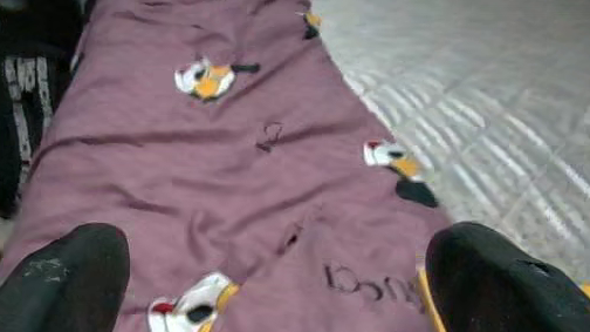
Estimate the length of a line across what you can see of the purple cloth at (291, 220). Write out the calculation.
Actual size ≈ 42.9 cm
Edges: (18, 220), (446, 220)
Size in the image = 446 − 18 = 428 px
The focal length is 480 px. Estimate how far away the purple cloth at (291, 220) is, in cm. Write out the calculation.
Depth = focal length × actual size / size in the image = 480 × 42.9 / 428 = 48.1 cm
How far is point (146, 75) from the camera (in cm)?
70.2
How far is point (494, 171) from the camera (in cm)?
59.2
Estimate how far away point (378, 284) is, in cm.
35.7
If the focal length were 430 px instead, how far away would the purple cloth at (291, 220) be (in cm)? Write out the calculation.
Depth = focal length × actual size / size in the image = 430 × 42.9 / 428 = 43.1 cm
